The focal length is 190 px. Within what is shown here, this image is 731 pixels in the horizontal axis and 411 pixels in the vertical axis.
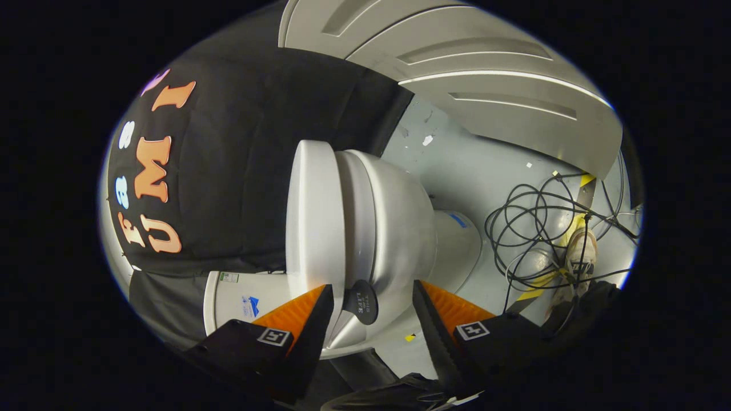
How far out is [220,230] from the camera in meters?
0.91

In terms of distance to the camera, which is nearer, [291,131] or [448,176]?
[448,176]

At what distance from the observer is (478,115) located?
0.924 ft

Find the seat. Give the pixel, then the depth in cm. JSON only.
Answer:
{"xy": [357, 223], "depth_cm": 16.9}

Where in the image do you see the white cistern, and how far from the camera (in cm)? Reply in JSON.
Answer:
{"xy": [240, 293], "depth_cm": 42.1}

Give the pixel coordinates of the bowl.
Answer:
(400, 229)

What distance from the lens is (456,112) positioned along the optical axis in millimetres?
326

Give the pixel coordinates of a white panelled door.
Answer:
(485, 74)

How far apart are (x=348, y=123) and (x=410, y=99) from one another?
423mm

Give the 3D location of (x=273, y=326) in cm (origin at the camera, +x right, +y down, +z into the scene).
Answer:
(-5.3, 7.0, 7.3)

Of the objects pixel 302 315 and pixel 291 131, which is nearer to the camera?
pixel 302 315

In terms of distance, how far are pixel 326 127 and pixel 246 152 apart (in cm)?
45.7

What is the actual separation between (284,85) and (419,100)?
0.70 metres

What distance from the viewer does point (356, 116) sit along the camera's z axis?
3.038 feet

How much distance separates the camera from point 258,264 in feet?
3.86

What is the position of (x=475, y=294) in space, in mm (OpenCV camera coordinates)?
(270, 241, 384)

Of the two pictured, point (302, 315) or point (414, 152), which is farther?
point (414, 152)

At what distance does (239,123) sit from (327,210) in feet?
3.01

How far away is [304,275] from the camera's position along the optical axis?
0.14m

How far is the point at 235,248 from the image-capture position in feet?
3.43

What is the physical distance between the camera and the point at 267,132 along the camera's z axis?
74.8 centimetres
